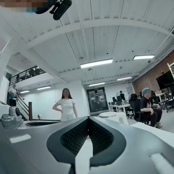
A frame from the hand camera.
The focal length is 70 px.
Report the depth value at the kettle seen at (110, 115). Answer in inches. 16
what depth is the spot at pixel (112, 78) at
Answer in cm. 466
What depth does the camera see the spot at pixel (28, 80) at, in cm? 341
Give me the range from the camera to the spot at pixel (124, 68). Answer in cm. 354
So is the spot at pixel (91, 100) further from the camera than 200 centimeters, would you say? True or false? true
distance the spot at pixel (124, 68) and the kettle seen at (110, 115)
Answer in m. 4.02
